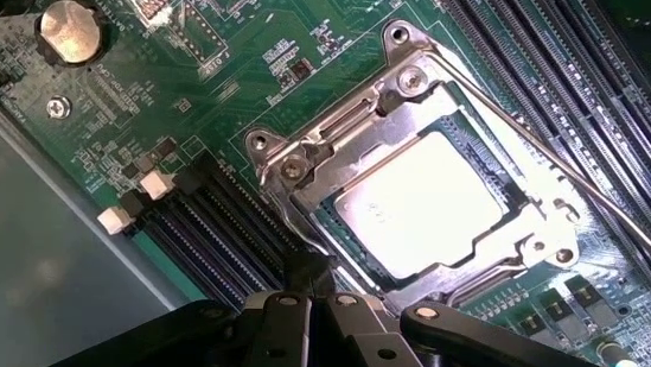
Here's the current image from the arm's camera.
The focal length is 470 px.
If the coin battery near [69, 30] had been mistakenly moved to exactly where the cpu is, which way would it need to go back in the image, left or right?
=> left
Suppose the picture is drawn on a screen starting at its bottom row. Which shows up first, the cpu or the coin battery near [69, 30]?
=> the cpu
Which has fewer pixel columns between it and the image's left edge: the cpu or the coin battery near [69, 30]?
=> the coin battery
